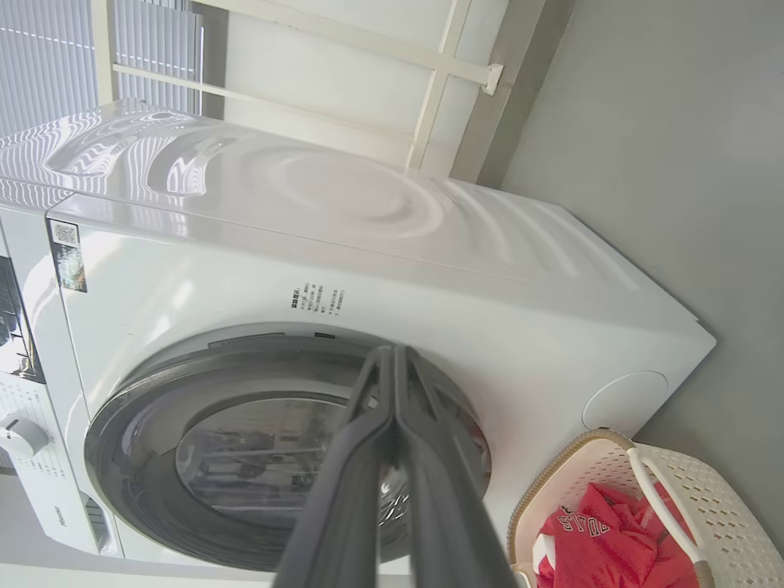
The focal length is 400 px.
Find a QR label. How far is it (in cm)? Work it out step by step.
Pixel: (67, 246)
Edge pixels: (61, 221), (71, 290)
Span in the image = √((71 - 61)² + (290 - 221)²) = 70 px
Actual span ≈ 6.2 cm
Distance = focal length · actual span / span in the image = 400 · 6.2 / 70 = 35.4 cm
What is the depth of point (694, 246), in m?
0.541
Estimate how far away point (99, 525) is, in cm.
55.0
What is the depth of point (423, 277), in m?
0.409
